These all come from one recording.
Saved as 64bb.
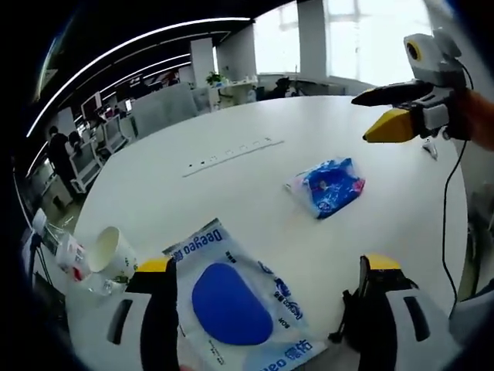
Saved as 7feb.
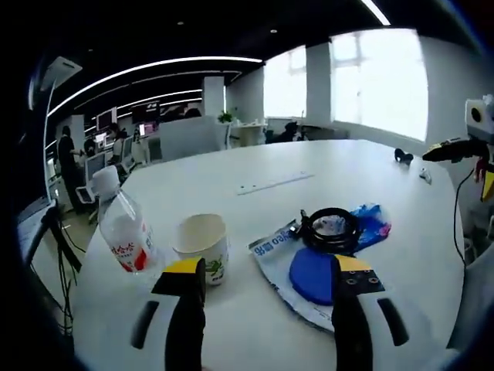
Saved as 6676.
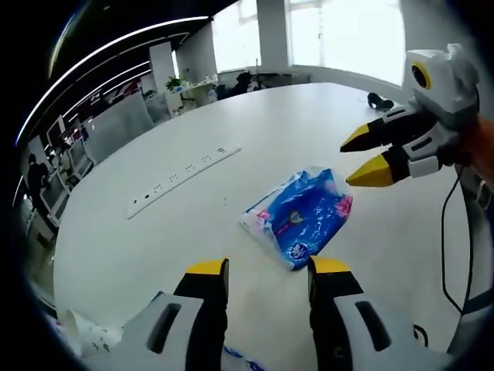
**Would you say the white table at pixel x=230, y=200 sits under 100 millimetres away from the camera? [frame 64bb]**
no

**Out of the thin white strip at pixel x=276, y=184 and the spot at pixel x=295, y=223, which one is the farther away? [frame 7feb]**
the thin white strip at pixel x=276, y=184

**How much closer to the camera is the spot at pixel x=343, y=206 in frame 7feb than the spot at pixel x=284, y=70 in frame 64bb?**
2408 millimetres

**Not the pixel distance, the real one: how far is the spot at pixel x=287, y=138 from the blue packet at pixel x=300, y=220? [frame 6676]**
251 millimetres

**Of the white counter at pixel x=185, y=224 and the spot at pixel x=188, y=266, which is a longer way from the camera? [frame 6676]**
the white counter at pixel x=185, y=224

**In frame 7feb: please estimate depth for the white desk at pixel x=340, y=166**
646 millimetres

